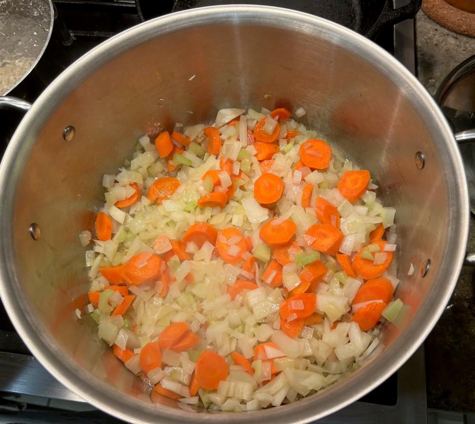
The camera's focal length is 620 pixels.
width of the sliced carrot seen at (369, 265): 1.2 inches
